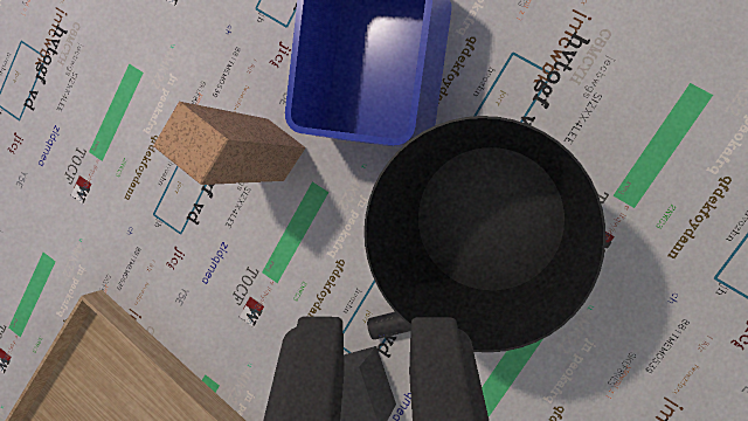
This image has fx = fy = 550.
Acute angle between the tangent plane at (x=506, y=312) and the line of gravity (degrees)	8°
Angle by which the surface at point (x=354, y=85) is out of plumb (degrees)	90°
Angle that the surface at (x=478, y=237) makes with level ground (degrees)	0°
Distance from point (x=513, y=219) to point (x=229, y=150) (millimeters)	169 millimeters
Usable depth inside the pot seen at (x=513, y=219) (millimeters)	85 millimeters
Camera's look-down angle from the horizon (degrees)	74°
